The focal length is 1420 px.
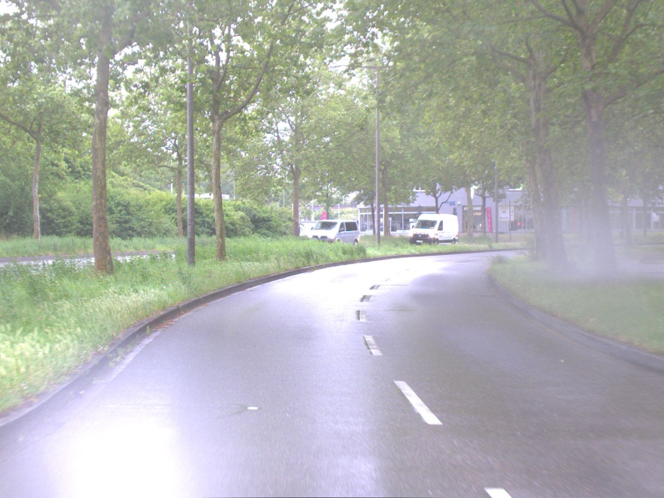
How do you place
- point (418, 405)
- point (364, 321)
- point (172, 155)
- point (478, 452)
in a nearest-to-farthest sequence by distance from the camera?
point (478, 452) < point (418, 405) < point (364, 321) < point (172, 155)

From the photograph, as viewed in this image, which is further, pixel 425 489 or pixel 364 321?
pixel 364 321

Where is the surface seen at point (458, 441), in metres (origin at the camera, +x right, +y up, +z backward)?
(0.93, -1.41, -10.47)

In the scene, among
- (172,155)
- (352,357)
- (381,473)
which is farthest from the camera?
(172,155)

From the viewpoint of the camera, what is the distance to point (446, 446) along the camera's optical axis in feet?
33.3

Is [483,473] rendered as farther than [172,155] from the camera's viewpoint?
No

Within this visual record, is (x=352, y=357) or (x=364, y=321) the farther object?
(x=364, y=321)

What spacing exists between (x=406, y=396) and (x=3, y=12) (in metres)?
24.7

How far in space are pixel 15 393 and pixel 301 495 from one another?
11.4 feet

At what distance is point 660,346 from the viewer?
1681 centimetres

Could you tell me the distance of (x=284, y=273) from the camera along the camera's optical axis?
3953 cm

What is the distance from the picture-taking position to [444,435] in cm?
1069

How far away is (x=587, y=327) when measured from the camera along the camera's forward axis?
20661 mm

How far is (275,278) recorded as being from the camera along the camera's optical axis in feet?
123

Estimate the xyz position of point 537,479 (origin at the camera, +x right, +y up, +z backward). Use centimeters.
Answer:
(127, -141, -878)

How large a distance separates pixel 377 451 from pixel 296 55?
124ft

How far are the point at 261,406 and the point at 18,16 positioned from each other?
2109 cm

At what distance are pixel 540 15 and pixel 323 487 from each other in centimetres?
2936

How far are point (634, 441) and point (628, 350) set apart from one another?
7.23m

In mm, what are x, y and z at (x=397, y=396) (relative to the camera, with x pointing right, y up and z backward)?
(598, -1336, -13018)

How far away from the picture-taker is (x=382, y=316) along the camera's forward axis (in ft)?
78.0

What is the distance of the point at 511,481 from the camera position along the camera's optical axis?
8789 mm

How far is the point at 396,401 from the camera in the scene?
12918 millimetres
